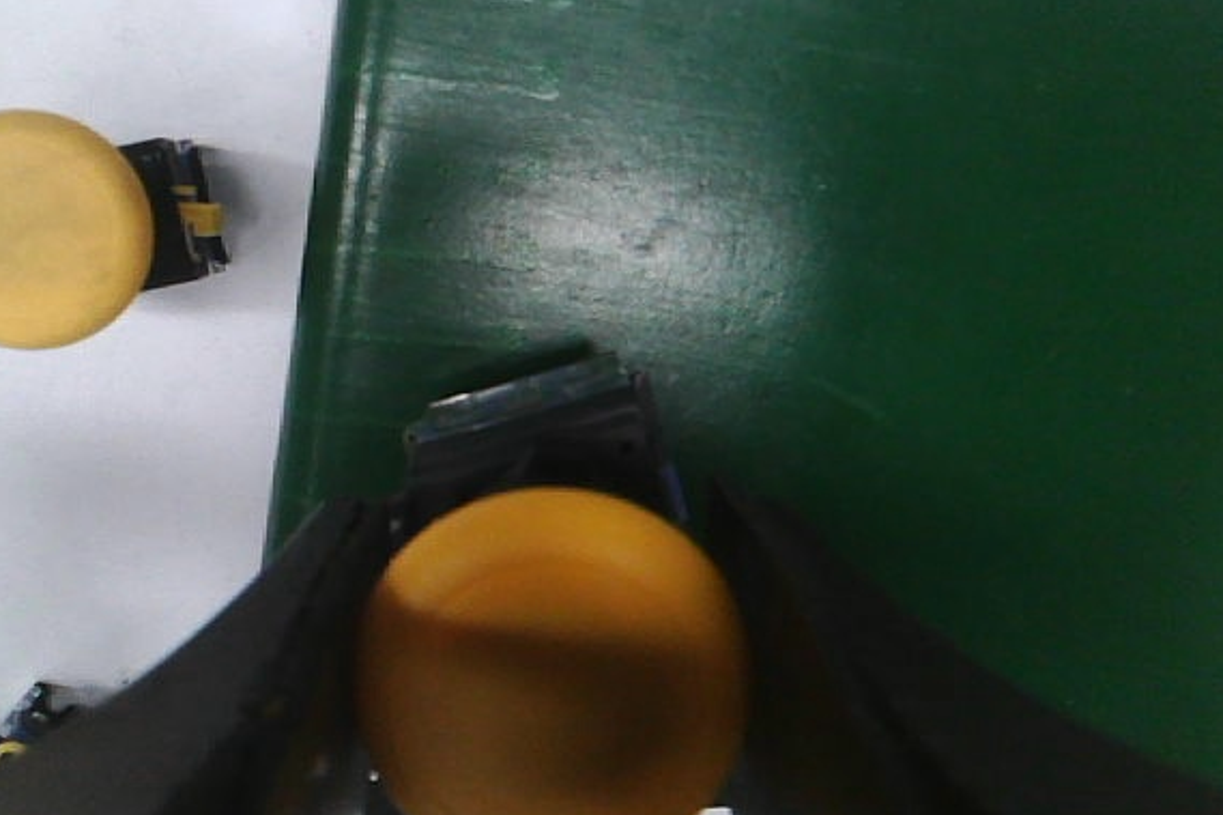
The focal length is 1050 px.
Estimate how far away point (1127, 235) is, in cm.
19.2
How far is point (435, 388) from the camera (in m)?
0.183
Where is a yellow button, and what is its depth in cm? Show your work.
Location: (29, 229)
Endpoints: (26, 110), (26, 347)
Size in pixels = 347 - 110 = 237 px
Physical size ≈ 3.8 cm
Depth = focal length * physical size / size in pixels = 1050 * 3.8 / 237 = 16.8 cm
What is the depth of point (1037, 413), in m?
0.194
